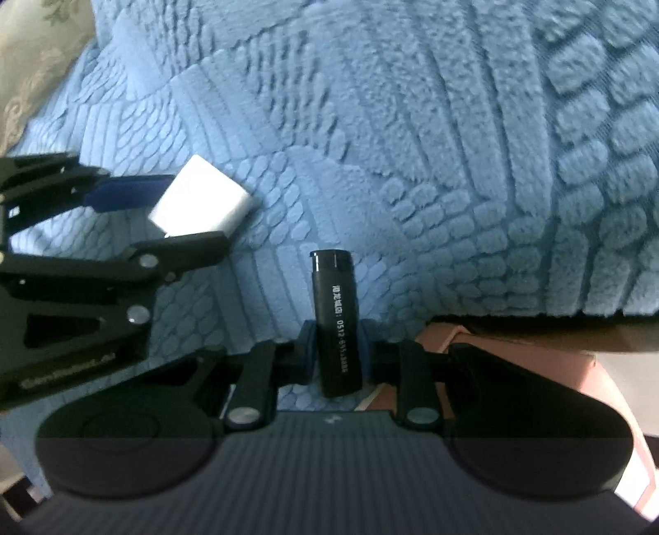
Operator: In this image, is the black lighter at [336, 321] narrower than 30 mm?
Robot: yes
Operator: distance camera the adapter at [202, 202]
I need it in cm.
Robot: I'd estimate 12.3 cm.
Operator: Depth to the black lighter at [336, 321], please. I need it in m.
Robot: Approximately 0.116 m.
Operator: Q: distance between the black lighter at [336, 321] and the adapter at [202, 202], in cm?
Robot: They're about 7.7 cm apart.
